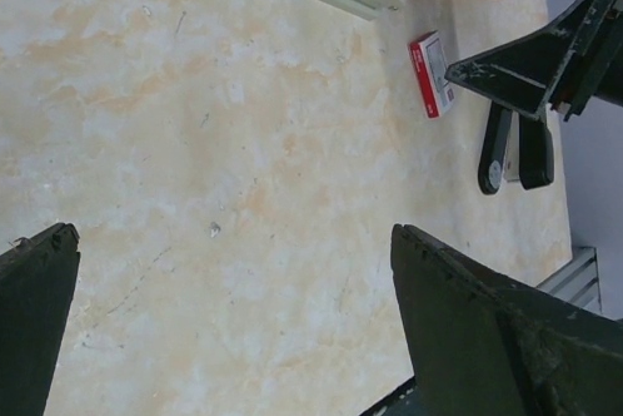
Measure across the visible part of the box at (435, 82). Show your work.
Physical size ≈ 6.9 cm
Edges: (423, 36), (443, 111)
Size in pixels = √((443 − 423)² + (111 − 36)²) = 78 px
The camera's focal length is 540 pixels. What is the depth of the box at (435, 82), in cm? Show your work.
Depth = focal length × physical size / size in pixels = 540 × 6.9 / 78 = 47.8 cm
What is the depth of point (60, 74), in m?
0.26
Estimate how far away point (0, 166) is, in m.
0.24
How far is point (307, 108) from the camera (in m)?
0.38
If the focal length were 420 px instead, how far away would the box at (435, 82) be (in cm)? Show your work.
Depth = focal length × physical size / size in pixels = 420 × 6.9 / 78 = 37.2 cm
